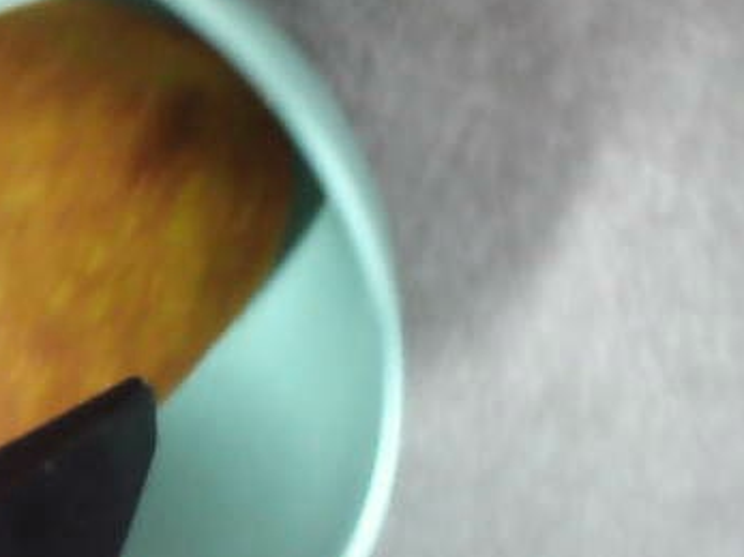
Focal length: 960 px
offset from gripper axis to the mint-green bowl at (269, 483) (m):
0.04 to the left; 0.03 down
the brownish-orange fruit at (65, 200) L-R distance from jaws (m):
0.06 to the left
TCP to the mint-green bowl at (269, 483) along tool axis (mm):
28
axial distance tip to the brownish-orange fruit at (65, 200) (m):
0.01
